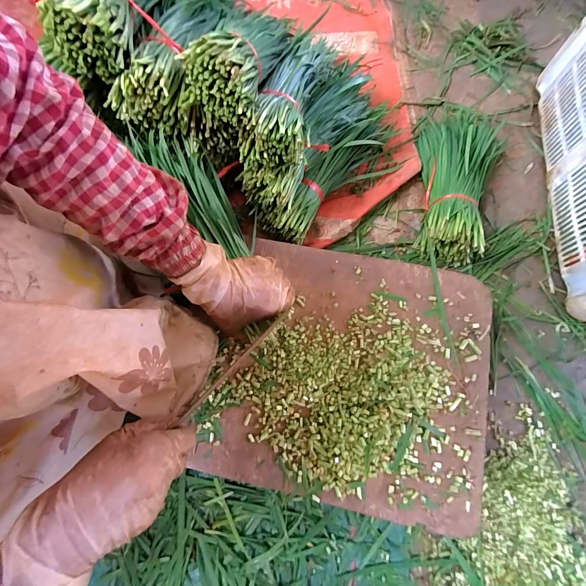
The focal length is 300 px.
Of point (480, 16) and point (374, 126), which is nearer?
point (374, 126)

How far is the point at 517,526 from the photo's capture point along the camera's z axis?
0.511m

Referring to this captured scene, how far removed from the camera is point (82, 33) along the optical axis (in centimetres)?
33.0

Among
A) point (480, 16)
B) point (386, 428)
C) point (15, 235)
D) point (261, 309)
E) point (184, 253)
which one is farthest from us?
point (480, 16)

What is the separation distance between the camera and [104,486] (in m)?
0.223

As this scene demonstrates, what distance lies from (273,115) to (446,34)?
666 millimetres

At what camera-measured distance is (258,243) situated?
0.463 meters

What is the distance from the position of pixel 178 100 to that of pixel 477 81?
762 mm

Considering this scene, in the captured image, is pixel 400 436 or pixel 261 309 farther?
pixel 400 436

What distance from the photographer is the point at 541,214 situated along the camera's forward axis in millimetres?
652

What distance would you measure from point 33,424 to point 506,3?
4.601 ft

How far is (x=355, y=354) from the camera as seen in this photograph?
423 millimetres

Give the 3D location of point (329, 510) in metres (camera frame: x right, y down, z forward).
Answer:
(0.059, 0.354, 0.518)

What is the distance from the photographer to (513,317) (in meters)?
0.597

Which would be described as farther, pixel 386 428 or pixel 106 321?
pixel 386 428

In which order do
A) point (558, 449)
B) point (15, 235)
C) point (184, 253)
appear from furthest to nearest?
point (558, 449) → point (184, 253) → point (15, 235)

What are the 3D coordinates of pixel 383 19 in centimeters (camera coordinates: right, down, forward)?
(23.1, -70.5, 74.2)

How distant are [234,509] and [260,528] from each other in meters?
0.052

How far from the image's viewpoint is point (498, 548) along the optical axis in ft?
1.664

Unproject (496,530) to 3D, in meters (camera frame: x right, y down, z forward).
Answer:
(0.322, 0.374, 0.512)

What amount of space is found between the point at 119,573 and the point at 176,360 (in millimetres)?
430

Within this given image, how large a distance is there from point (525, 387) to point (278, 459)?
476 mm

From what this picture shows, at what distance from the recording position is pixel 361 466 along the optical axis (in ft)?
1.285
